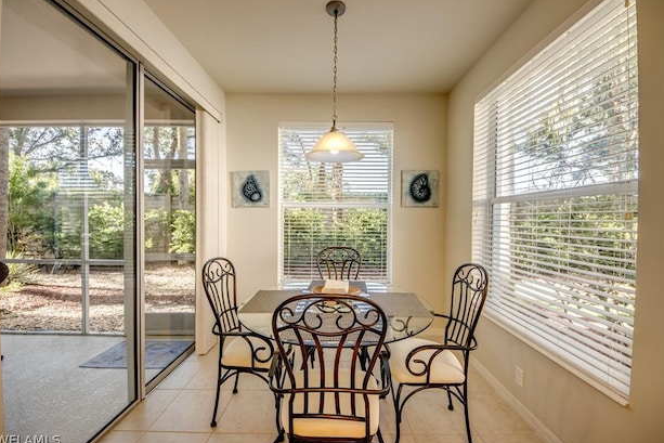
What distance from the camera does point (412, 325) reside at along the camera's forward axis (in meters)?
1.71

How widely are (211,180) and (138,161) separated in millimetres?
936

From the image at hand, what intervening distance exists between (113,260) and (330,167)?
220cm

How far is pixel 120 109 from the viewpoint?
1.94 metres

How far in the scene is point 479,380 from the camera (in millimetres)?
2446

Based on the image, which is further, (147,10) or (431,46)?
(431,46)

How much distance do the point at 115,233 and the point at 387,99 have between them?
282 cm

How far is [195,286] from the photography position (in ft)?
9.37

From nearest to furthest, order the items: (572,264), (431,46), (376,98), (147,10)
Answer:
(572,264)
(147,10)
(431,46)
(376,98)

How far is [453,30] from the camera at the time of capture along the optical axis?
2.18 m

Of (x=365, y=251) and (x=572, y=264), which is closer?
(x=572, y=264)

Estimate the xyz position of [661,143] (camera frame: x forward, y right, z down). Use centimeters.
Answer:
(115, 125, -30)

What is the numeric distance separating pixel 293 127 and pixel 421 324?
2.50 meters

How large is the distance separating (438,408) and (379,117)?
8.99 feet

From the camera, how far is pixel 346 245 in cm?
339

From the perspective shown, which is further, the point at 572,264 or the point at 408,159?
the point at 408,159

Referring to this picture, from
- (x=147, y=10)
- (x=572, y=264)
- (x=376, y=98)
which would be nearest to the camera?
(x=572, y=264)

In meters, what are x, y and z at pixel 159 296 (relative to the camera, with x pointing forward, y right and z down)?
(2.44, -1.40, 0.61)

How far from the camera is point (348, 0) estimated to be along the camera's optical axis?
6.14 feet

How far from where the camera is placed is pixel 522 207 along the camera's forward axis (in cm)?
207

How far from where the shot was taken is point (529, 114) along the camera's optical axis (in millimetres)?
1978

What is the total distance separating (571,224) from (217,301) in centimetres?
227

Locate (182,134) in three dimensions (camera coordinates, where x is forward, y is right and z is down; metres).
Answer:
(2.69, -1.34, -0.78)
